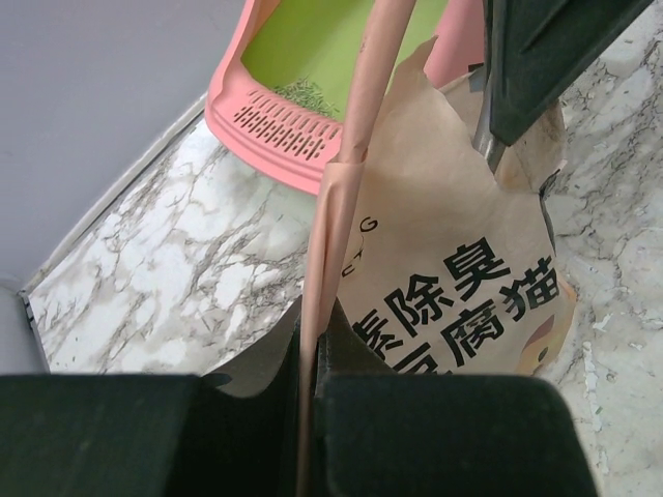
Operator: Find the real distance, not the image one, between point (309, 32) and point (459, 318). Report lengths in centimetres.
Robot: 46.1 centimetres
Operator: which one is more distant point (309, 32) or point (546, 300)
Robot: point (309, 32)
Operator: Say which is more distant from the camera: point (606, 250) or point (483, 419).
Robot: point (606, 250)
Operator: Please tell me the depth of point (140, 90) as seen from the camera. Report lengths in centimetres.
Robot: 55.1 centimetres
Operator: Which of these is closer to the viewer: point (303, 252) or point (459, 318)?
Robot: point (459, 318)
